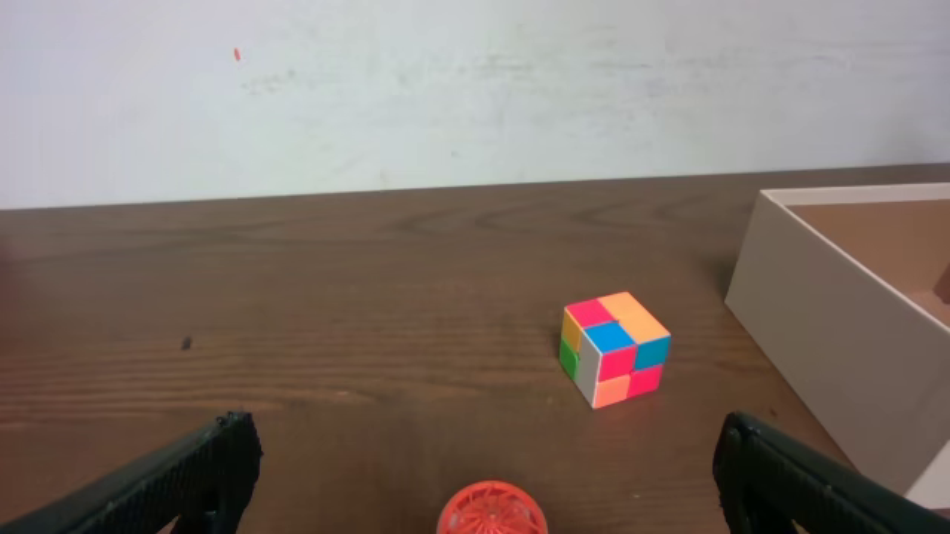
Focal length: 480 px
Operator: To get the tool pointing straight at the orange round toy, which way do I go and by how much? A rough figure will do. Spell it out.
Robot: right by one centimetre and down by thirteen centimetres
Operator: how far in front of the tool tip is the multicoloured cube, along the approach
A rough figure will do. Spell it out.
Robot: seventeen centimetres
Operator: teleop check: sideways distance from claw to the multicoloured cube? A rough figure will do. Spell it out.
Robot: right by eight centimetres
Operator: Along the line the hand is pointing, how far ahead of the fingertips does the orange round toy lie? A rough figure will do. Spell it out.
Robot: eight centimetres
